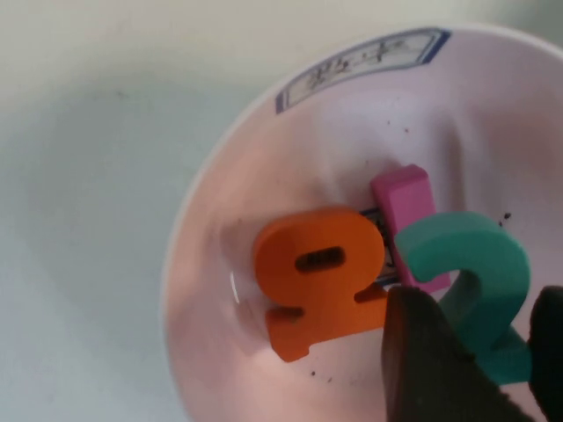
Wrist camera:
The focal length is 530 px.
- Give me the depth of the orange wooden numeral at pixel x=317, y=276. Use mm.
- 152 mm from the camera.
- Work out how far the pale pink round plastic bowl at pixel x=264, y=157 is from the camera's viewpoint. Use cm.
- It's roughly 15.4 cm from the lens.
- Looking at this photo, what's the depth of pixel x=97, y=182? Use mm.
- 155 mm.
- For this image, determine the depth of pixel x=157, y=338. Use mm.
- 166 mm, roughly.
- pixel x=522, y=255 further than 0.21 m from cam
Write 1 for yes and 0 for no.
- 0
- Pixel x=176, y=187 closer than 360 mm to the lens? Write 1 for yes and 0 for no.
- 1
